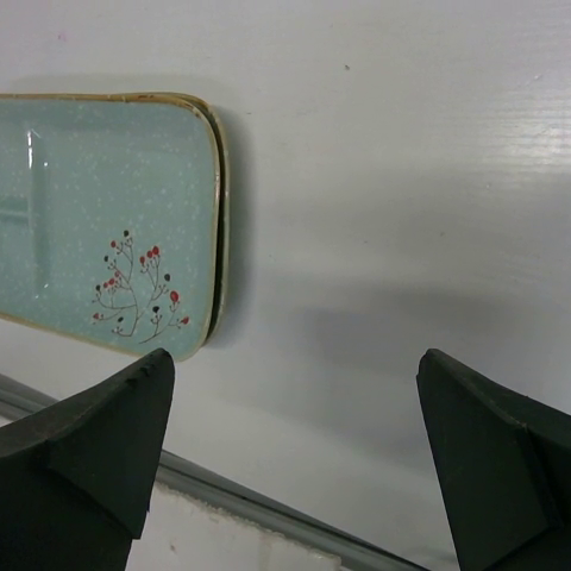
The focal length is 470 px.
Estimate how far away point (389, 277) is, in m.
0.214
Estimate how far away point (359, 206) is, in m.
0.215
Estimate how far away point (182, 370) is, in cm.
29.0
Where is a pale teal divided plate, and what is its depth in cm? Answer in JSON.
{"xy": [82, 196], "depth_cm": 27.1}
